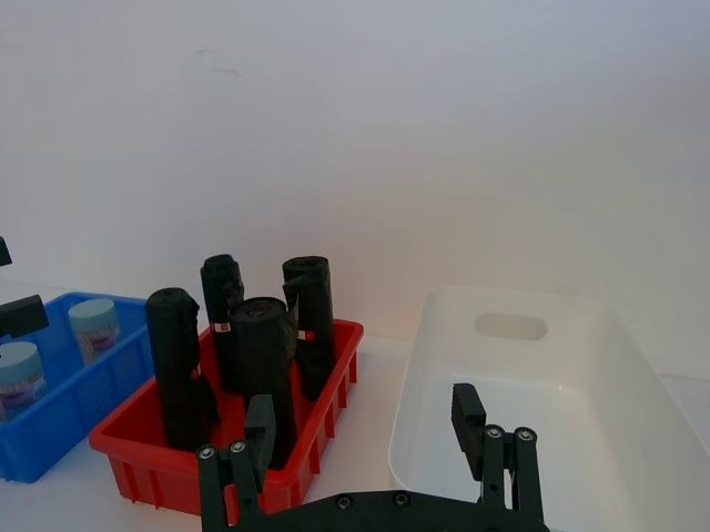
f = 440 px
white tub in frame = 1
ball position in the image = no ball in view
